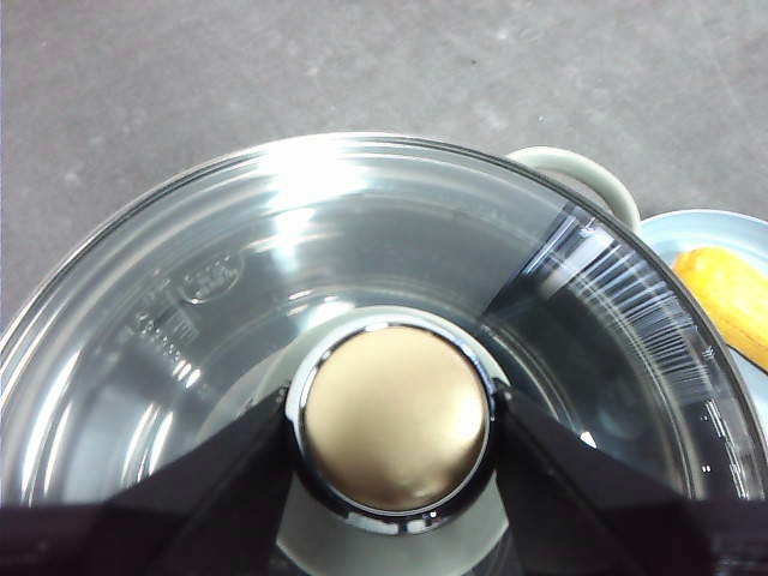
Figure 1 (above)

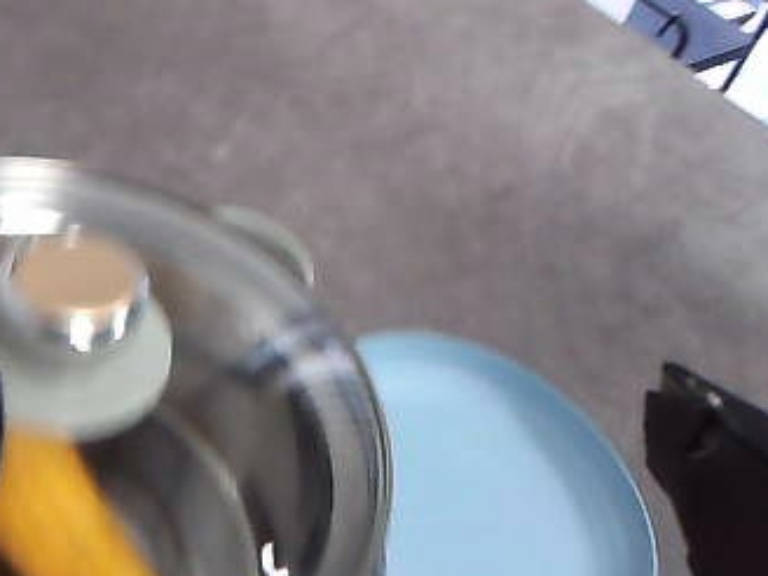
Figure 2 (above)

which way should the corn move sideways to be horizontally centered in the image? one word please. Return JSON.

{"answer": "right"}

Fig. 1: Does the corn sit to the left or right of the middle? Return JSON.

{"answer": "right"}

